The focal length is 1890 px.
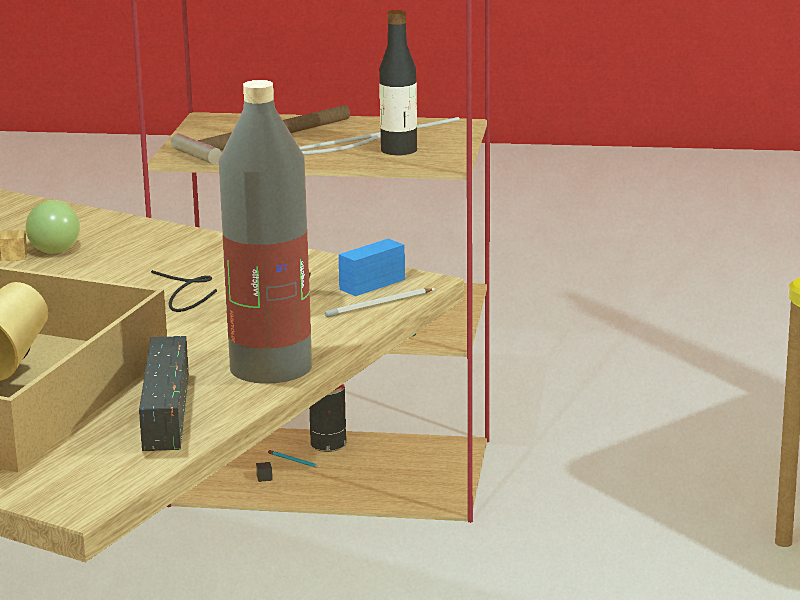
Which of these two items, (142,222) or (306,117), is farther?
(306,117)

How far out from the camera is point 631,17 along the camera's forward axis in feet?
16.539

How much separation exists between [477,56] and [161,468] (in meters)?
3.467

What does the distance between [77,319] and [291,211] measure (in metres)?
0.312

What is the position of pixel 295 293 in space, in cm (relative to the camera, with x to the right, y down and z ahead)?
(-10.8, -0.7, 195.2)

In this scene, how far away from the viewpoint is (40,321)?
1917 millimetres

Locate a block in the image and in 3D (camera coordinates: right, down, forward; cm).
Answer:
(371, 267), at (-3.3, -3.8, 220.4)

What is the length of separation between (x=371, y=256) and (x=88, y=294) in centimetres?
34.0

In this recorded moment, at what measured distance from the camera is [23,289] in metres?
1.916

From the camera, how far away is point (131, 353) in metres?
1.976

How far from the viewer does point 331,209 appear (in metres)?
4.729

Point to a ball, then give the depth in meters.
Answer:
(52,226), 2.308 meters

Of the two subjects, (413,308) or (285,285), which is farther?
(413,308)

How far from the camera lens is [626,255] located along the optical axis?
439.4 centimetres

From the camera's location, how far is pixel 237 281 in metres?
1.944

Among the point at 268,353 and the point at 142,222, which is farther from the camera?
the point at 142,222

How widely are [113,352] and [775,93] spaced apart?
135.43 inches

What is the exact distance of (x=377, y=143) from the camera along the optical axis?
10.328 feet

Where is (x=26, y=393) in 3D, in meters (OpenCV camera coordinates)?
(-0.355, 0.089, 1.792)
